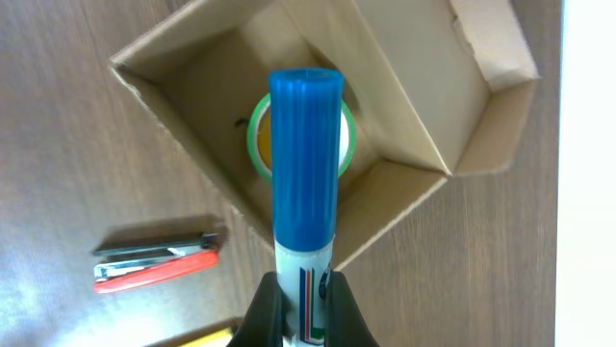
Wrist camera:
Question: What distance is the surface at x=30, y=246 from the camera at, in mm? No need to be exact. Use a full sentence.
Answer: Along the camera's viewing axis, the surface at x=30, y=246 is 261mm out.

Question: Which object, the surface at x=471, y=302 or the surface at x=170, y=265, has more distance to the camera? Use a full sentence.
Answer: For the surface at x=471, y=302 versus the surface at x=170, y=265, the deeper object is the surface at x=471, y=302.

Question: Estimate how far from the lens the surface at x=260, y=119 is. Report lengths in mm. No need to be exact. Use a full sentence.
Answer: The camera is separated from the surface at x=260, y=119 by 245mm.

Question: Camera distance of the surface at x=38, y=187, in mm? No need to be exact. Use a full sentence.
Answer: The surface at x=38, y=187 has a depth from the camera of 256mm.

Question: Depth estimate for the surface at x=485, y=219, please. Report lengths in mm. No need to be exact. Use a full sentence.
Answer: Judging by eye, the surface at x=485, y=219 is 382mm from the camera.

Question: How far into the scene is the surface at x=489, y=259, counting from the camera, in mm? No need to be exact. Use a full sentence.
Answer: The surface at x=489, y=259 lies at roughly 394mm from the camera.

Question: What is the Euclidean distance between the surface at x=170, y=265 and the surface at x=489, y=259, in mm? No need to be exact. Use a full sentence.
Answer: A straight line from the surface at x=170, y=265 to the surface at x=489, y=259 would be 374mm long.

